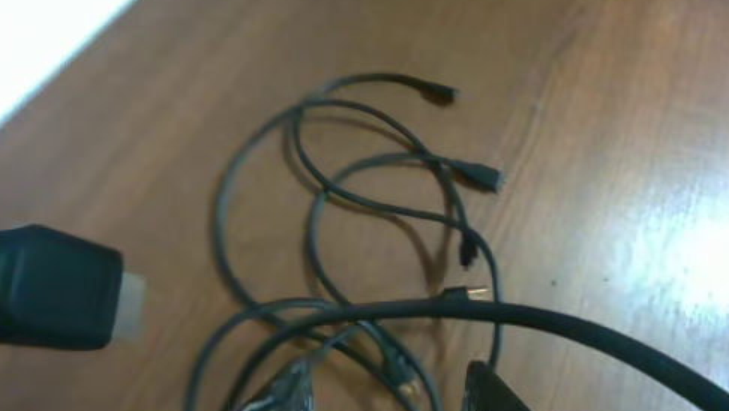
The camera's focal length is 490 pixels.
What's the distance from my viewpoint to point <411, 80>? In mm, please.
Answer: 451 mm.
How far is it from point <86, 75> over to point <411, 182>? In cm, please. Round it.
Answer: 31 cm.
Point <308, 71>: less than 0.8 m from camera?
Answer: Yes.
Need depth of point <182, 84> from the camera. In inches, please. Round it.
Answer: 18 in.
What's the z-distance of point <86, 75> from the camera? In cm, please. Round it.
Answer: 45 cm.
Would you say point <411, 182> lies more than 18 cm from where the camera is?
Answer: Yes.
